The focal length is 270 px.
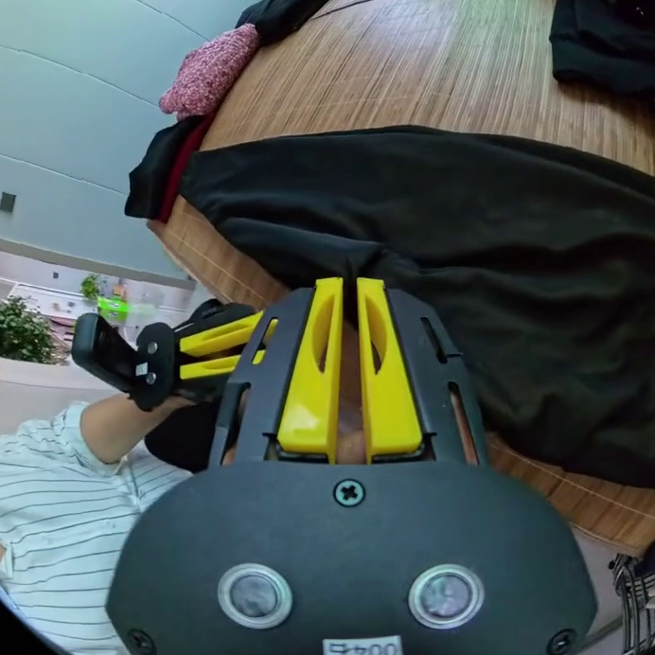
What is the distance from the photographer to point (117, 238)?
5.163 feet

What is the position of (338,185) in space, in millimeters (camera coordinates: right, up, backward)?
(13, 204, -346)

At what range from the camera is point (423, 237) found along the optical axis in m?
0.27

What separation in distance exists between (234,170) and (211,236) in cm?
18.0

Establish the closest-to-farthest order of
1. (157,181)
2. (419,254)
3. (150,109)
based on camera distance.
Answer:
(419,254)
(157,181)
(150,109)

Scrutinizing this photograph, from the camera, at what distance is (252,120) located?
0.60 metres

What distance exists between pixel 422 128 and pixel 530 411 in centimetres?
37.6

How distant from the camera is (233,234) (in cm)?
51.5

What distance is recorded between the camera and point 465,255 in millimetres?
243

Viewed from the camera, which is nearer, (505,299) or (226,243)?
(505,299)

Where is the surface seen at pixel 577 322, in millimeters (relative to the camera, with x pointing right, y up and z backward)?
(221, -3, -170)

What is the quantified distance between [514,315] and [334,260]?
0.22m

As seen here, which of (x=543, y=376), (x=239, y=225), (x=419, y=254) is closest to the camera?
(x=543, y=376)

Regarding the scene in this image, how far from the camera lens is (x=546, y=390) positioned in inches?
7.20

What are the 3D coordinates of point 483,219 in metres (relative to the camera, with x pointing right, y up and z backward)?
(0.161, 0.109, -0.228)

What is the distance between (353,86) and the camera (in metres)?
0.39

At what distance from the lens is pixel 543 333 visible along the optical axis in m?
0.19

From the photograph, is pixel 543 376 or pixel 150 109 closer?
pixel 543 376

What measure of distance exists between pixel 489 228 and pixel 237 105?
966mm

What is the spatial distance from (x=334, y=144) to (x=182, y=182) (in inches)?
28.92

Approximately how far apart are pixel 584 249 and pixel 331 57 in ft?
2.27

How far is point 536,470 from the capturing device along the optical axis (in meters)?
0.21

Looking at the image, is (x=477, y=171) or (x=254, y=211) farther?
(x=254, y=211)
